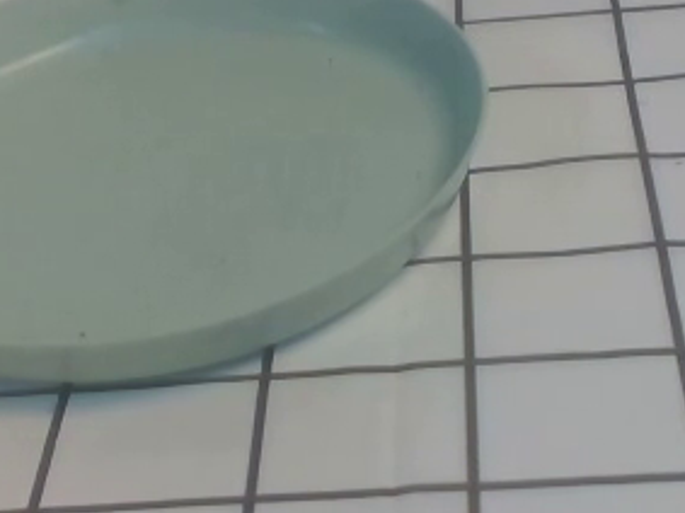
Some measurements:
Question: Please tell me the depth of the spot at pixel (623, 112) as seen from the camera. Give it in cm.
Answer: 39.8 cm.

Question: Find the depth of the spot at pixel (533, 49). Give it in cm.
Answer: 43.0 cm.

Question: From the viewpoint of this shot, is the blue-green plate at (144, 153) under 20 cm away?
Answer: No.

